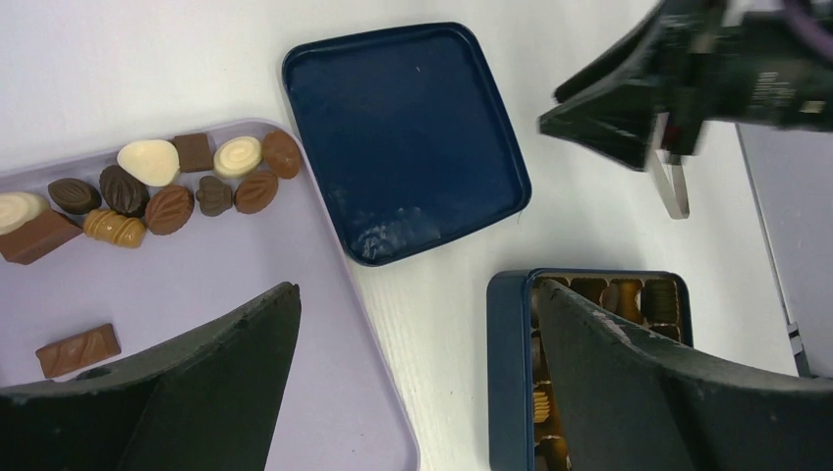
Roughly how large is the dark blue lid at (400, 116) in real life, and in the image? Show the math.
Physical size ≈ 19.2 cm
Edge pixels: (372, 32), (443, 244)
Apparent size = √((443 - 372)² + (244 - 32)²) = 224 px
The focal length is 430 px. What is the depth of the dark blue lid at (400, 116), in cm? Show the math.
Depth = focal length · physical size / apparent size = 430 · 19.2 / 224 = 36.9 cm
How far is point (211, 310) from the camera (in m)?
0.292
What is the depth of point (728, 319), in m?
0.498
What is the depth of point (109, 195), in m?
0.264
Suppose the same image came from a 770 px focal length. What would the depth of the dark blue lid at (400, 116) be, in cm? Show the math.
Depth = focal length · physical size / apparent size = 770 · 19.2 / 224 = 66.0 cm
